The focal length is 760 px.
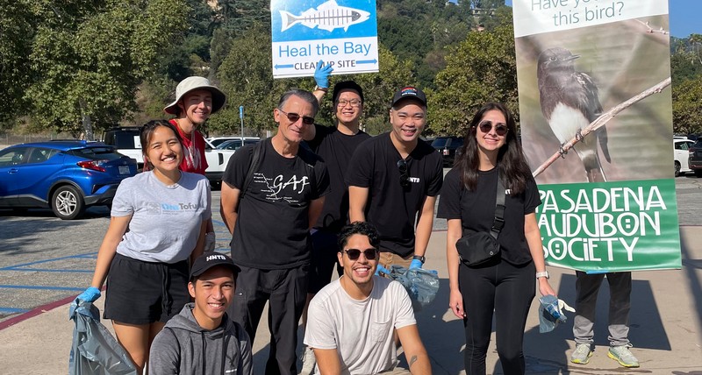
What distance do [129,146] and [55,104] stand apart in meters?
4.19

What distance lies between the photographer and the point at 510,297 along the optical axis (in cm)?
409

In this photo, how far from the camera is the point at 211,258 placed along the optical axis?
3.35 m

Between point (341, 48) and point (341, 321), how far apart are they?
273cm

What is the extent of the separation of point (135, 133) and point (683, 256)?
58.9ft

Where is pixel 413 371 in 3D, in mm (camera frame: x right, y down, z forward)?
(303, 892, 3688)

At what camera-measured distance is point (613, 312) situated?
5.41 m

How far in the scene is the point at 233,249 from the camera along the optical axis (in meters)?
4.33

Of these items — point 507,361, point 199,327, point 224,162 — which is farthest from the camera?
point 224,162

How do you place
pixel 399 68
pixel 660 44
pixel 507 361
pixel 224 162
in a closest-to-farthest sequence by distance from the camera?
pixel 507 361 < pixel 660 44 < pixel 224 162 < pixel 399 68

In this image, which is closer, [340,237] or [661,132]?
[340,237]

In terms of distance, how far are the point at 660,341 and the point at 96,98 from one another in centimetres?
2276

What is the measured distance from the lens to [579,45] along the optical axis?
5.54 m

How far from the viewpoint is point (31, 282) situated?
850 cm

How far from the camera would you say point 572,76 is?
5578 mm

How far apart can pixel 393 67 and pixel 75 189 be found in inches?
1521

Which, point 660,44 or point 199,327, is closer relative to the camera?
point 199,327

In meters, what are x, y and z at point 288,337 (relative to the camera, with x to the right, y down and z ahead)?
(-0.36, 0.86, 4.34)

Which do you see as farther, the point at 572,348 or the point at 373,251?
the point at 572,348

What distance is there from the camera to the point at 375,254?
376 centimetres

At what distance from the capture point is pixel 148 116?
6706 cm

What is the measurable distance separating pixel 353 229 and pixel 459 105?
1692 inches

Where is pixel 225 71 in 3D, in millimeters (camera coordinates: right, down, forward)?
(-9140, -8498, 55844)
